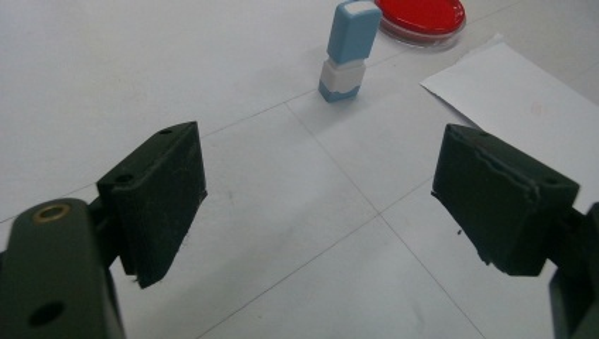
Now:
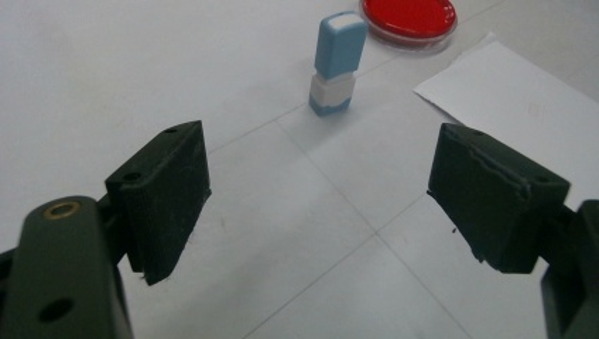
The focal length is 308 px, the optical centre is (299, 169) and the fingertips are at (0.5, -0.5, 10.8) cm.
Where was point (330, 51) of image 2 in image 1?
[344, 37]
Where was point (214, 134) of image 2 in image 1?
[224, 113]
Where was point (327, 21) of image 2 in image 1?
[342, 6]
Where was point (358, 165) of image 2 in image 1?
[364, 150]
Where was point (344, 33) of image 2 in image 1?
[358, 18]
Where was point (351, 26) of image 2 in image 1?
[366, 12]
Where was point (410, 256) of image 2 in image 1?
[411, 237]
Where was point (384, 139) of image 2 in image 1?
[391, 127]
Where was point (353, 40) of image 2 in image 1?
[367, 27]
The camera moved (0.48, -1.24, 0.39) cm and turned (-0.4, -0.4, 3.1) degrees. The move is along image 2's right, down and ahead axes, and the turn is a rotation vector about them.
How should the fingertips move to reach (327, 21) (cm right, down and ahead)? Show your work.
Match in image 1: (342, 6)
Lens distortion: small
Corrected for the turn = (342, 6) rotated by (0.4, 0.4, -3.1) degrees = (335, 1)
Disparity in y = 1 - 21 = -20 px
Pixels from centre = 1 - 169 = -168 px
Depth = (focal length * move down - pixels from centre * move ahead) / disparity = (308 * (-1.24) - (-168) * 0.39) / (-20) = (-381.92 - (-65.52)) / (-20) = -316.4 / (-20) = 15.8 cm
Right of the camera = (x - centre x) * depth / focal length = (327 - 299) * 15.8 / 308 = 1.4 cm
Down from the camera = (y - centre y) * depth / focal length = (21 - 169) * 15.8 / 308 = -7.6 cm
From the fingertips = (right, down, depth) - fingertips = (1.4, -7.6, 15.8) - (0.5, -0.5, 10.8) = (0.9, -7.1, 5.0) cm
Between the fingers? no
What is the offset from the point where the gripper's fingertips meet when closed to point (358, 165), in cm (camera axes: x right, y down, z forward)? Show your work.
Match in image 1: (364, 150)
Lens distortion: small
Corrected for the turn = (364, 150) rotated by (0.4, 0.4, -3.1) degrees = (365, 144)
Disparity in y = 144 - 165 = -21 px
Pixels from centre = 144 - 169 = -25 px
Depth = (focal length * move down - pixels from centre * move ahead) / disparity = (308 * (-1.24) - (-25) * 0.39) / (-21) = (-381.92 - (-9.75)) / (-21) = -372.17 / (-21) = 17.7 cm
Right of the camera = (x - centre x) * depth / focal length = (358 - 299) * 17.7 / 308 = 3.4 cm
Down from the camera = (y - centre y) * depth / focal length = (165 - 169) * 17.7 / 308 = -0.2 cm
From the fingertips = (right, down, depth) - fingertips = (3.4, -0.2, 17.7) - (0.5, -0.5, 10.8) = (2.9, 0.3, 6.9) cm
Between the fingers? no
